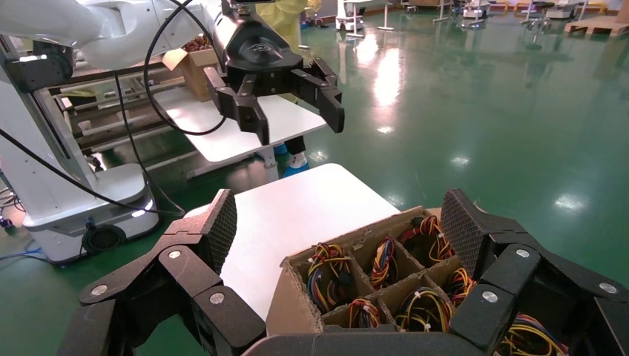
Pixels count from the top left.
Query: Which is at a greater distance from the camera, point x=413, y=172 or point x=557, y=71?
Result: point x=557, y=71
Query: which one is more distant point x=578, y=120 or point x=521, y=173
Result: point x=578, y=120
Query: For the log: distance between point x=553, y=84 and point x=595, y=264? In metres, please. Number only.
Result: 2.55
